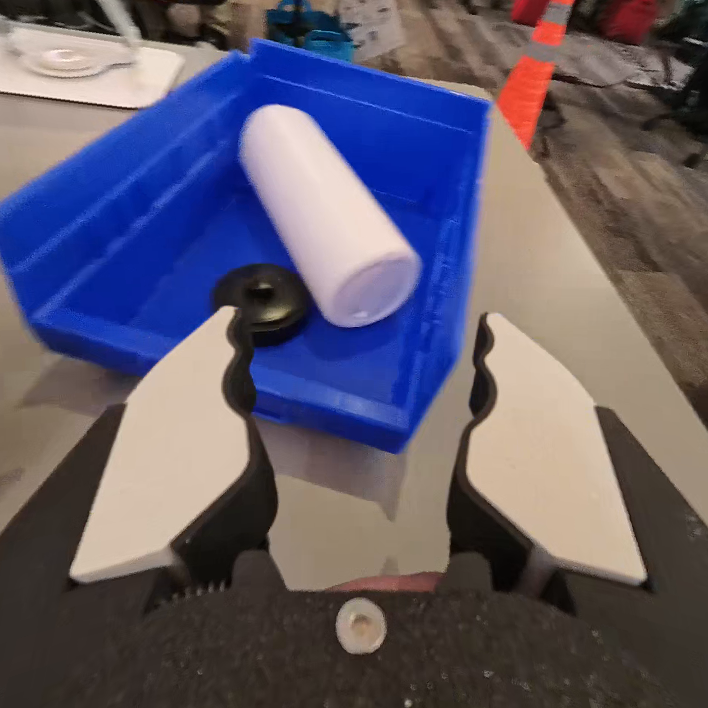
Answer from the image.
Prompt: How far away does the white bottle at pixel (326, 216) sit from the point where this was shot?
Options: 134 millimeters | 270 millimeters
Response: 270 millimeters

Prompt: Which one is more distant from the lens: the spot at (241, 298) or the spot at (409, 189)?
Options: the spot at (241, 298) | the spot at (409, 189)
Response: the spot at (409, 189)

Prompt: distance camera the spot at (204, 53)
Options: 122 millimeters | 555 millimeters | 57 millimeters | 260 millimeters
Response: 555 millimeters

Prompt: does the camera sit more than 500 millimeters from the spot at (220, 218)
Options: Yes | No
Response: No

